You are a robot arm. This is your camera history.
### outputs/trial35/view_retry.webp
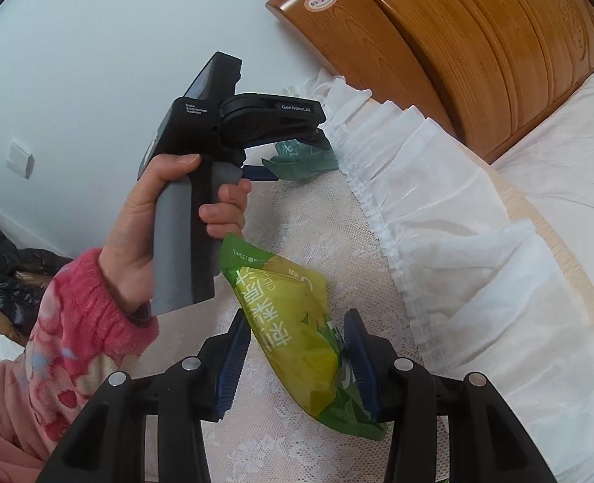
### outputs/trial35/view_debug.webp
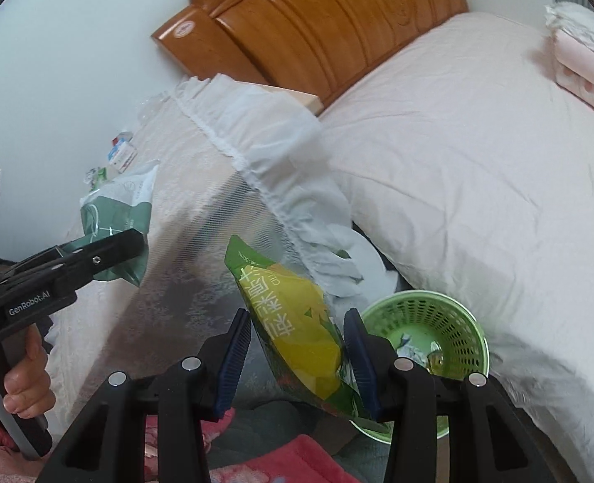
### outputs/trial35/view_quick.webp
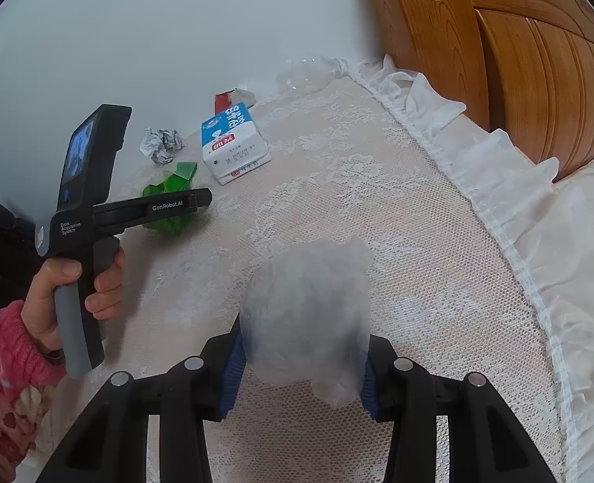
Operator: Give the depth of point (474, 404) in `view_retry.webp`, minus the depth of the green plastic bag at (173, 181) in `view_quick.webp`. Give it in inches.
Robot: -6.7
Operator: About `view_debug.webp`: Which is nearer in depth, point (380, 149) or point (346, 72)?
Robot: point (380, 149)
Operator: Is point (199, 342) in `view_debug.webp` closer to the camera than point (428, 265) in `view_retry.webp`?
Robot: no
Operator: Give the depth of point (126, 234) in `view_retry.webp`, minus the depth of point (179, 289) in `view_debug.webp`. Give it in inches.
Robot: -5.5
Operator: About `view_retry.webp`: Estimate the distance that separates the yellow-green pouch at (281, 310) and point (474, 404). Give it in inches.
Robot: 3.1
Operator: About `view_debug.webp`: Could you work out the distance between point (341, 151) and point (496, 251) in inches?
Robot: 17.2
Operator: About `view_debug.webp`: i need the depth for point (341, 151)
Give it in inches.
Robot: 24.6
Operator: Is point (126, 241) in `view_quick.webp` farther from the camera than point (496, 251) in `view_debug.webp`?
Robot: no
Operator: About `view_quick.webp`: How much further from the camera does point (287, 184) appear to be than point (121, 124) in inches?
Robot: 3.5
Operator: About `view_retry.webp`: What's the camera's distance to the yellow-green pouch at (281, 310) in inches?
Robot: 3.9
